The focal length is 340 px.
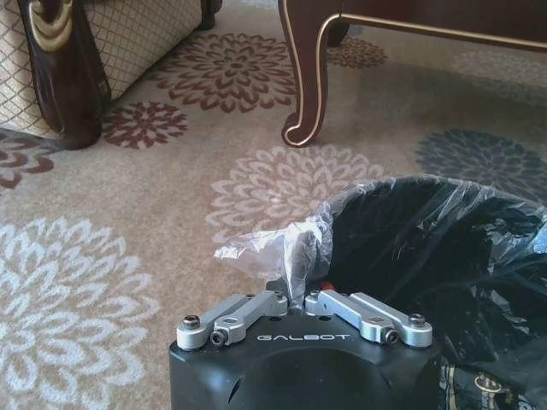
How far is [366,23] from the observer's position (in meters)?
0.627

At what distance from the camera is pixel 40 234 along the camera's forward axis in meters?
0.619

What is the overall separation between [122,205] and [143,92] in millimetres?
459

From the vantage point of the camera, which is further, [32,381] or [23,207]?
[23,207]

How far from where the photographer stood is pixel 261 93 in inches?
40.55

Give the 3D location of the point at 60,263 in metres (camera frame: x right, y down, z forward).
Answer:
(-0.374, 0.094, 0.582)

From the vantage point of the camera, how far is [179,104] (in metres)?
0.956

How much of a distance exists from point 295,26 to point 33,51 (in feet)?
1.598

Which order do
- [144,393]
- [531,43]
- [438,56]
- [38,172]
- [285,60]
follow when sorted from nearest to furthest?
[144,393]
[531,43]
[38,172]
[285,60]
[438,56]

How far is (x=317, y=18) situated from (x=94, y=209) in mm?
575

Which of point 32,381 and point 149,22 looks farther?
point 149,22

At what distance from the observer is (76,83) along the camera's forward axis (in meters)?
0.702

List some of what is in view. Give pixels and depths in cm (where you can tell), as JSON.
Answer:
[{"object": "curved table leg", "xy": [302, 86], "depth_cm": 74.5}, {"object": "clear plastic wrapper", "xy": [279, 248]}]

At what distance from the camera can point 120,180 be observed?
0.732 metres

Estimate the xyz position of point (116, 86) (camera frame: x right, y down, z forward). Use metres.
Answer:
(-0.406, -0.316, 0.858)

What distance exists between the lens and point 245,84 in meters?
1.065

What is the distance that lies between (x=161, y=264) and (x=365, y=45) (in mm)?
1210

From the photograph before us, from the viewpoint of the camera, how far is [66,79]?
0.673m
